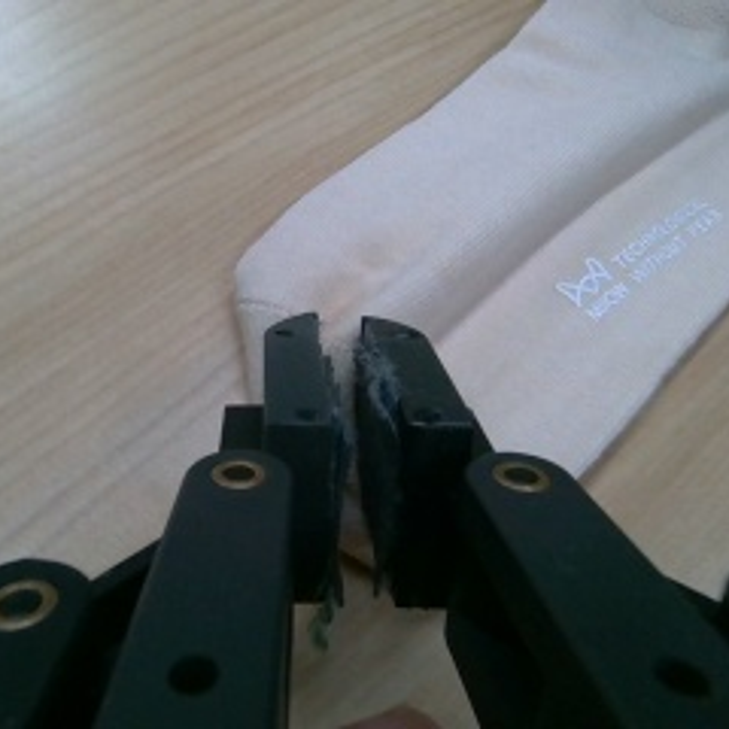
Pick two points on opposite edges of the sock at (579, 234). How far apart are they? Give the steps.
Real span ≈ 7.3 cm
Edge pixels: (451, 97), (685, 347)
Span in pixels = √((685 - 451)² + (347 - 97)²) = 342 px
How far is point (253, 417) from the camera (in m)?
0.085
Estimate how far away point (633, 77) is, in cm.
15.3
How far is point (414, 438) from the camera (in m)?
0.073
